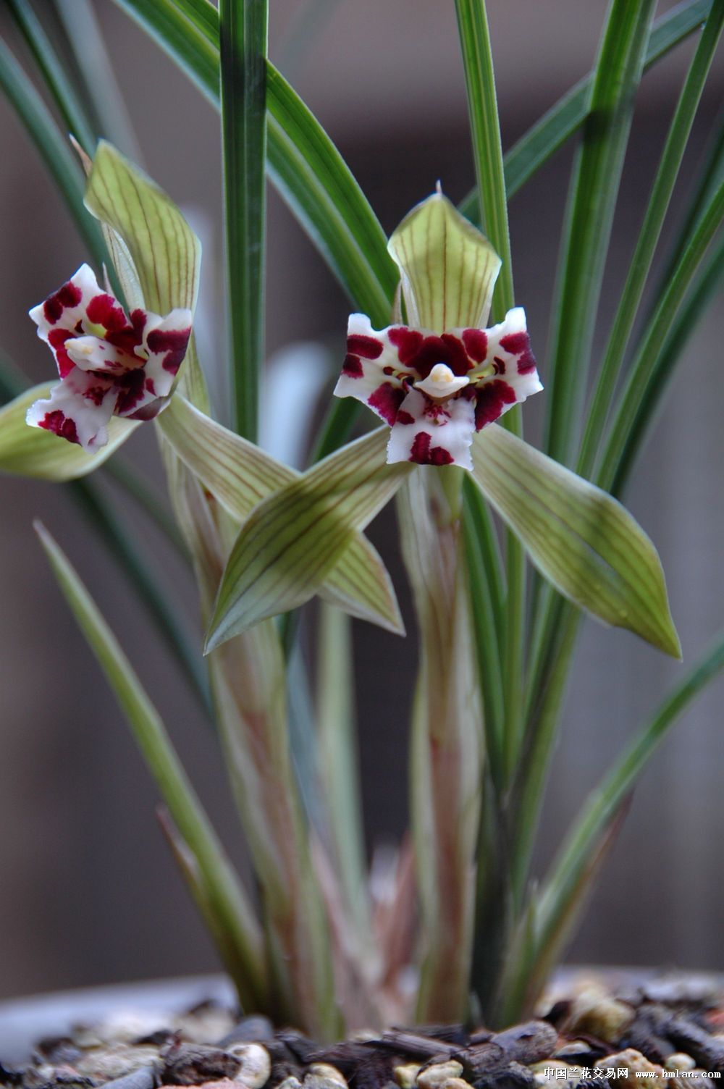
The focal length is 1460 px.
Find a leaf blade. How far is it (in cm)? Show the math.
Pixel: (166, 775)
Endpoints: (43, 526), (265, 993)
Apparent size = √((265 − 43)² + (993 − 526)²) = 517 px
Real size ≈ 7.0 cm
Distance from the camera = focal length × real size ÷ apparent size = 1460 × 7.0 ÷ 517 = 19.8 cm
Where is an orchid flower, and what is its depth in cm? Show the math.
Pixel: (439, 345)
Endpoints: (432, 464), (441, 192)
Apparent size = √((441 − 432)² + (464 − 192)²) = 272 px
Real size ≈ 3.0 cm
Distance from the camera = focal length × real size ÷ apparent size = 1460 × 3.0 ÷ 272 = 16.1 cm
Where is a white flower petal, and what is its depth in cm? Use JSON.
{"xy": [513, 355], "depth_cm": 16.1}
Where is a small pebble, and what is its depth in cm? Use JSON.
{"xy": [600, 1015], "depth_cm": 18.3}
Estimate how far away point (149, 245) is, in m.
0.161
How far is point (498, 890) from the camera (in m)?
0.188
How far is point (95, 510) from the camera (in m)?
0.205
